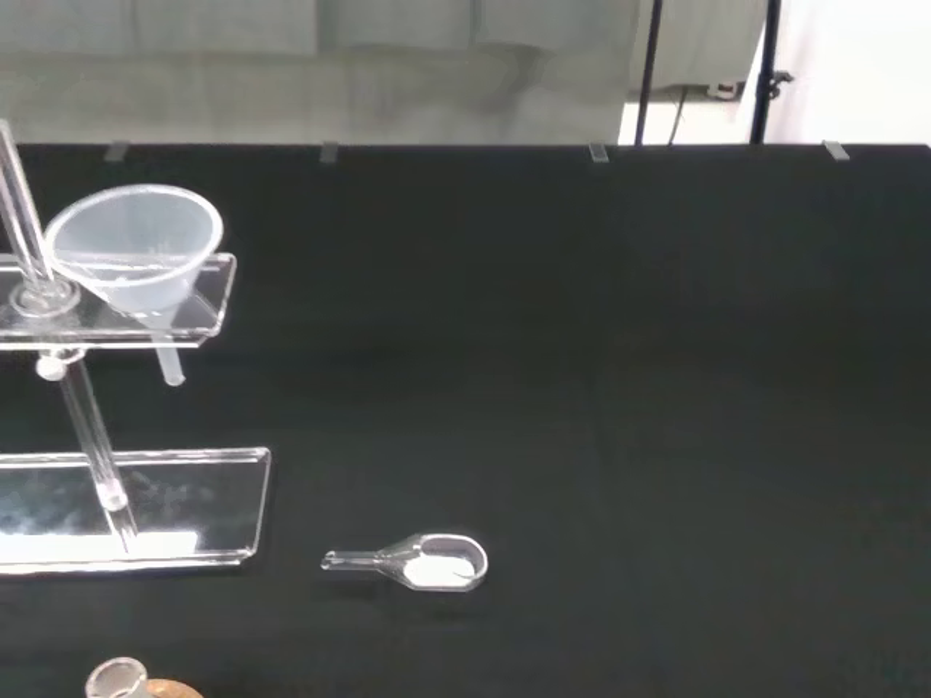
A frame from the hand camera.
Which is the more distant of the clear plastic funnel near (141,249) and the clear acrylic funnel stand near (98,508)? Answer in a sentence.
Of the two, the clear plastic funnel near (141,249) and the clear acrylic funnel stand near (98,508), the farther is the clear acrylic funnel stand.
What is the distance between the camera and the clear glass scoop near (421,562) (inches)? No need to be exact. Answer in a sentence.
The depth at the clear glass scoop near (421,562) is 23 inches.
